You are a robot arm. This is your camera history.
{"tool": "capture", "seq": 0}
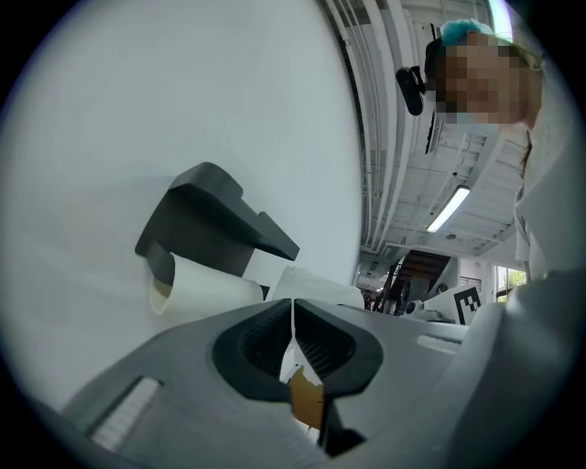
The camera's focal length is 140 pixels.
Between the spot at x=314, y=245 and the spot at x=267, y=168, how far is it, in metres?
0.369

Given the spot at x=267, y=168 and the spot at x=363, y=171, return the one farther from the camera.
spot at x=363, y=171

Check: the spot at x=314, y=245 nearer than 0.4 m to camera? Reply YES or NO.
NO.

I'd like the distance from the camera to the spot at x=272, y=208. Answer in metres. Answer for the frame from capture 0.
0.292

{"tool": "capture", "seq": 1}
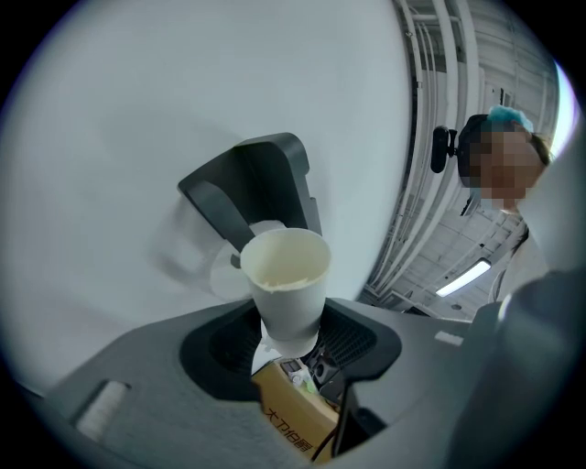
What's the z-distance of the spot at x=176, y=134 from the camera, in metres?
0.099

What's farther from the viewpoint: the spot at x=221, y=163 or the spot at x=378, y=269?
spot at x=378, y=269

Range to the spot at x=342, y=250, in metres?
0.607

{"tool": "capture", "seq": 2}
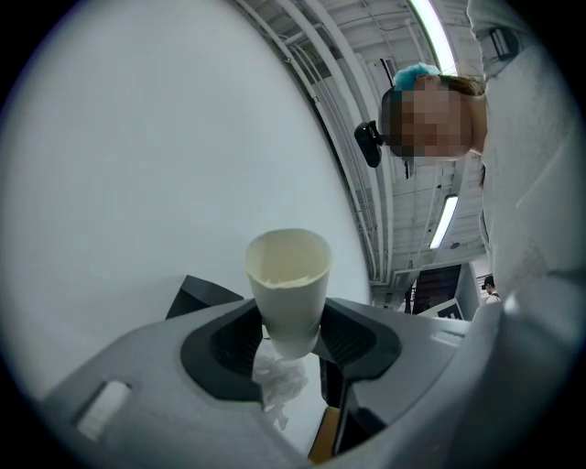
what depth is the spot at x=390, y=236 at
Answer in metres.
2.100

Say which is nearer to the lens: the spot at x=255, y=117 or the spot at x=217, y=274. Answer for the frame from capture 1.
spot at x=255, y=117

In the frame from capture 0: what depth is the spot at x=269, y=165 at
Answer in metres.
0.260

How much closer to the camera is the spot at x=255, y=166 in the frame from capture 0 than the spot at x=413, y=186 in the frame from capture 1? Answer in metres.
1.062

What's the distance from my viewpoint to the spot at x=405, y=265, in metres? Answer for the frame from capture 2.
3.050

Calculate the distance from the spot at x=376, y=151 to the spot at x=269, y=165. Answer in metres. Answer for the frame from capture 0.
1.821

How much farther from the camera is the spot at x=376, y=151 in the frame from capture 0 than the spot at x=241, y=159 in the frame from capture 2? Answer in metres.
1.128

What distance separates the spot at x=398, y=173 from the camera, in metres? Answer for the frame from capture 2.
1.412

